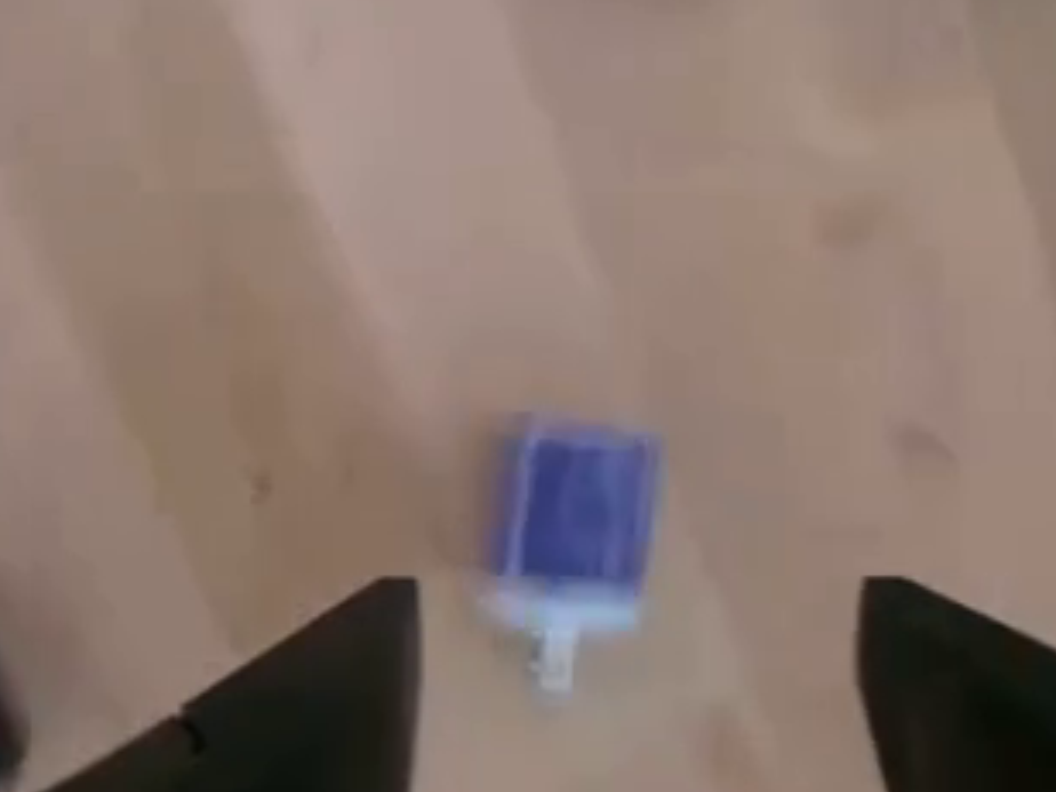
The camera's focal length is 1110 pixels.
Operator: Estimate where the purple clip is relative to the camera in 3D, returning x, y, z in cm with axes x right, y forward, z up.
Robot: (0.8, 22.1, -1.8)
